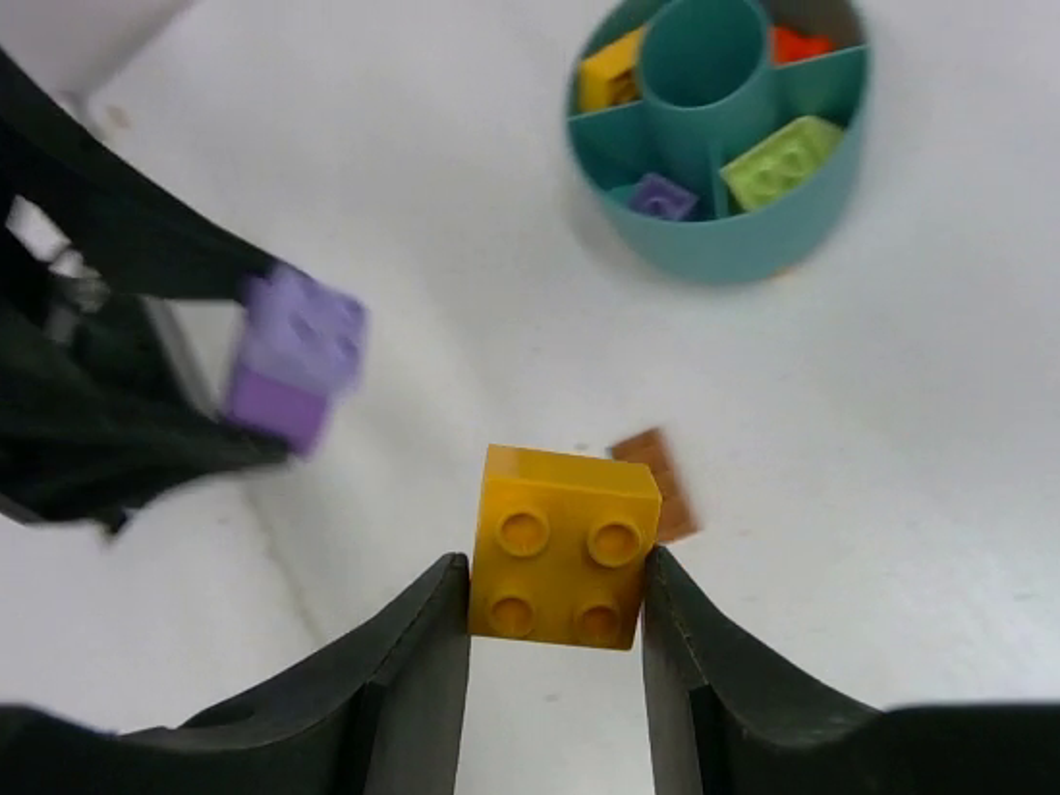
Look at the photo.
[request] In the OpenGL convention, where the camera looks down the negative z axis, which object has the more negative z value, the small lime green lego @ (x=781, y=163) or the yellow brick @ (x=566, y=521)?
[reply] The small lime green lego
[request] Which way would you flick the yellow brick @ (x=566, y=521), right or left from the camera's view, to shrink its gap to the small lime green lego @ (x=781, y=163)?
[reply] Right
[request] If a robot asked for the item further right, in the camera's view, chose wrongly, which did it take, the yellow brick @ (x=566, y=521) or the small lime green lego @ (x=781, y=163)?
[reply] The yellow brick
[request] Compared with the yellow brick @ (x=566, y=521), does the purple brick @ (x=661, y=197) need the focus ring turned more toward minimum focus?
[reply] No
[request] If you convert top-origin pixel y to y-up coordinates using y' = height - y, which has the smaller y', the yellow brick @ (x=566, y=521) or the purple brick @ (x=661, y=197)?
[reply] The yellow brick
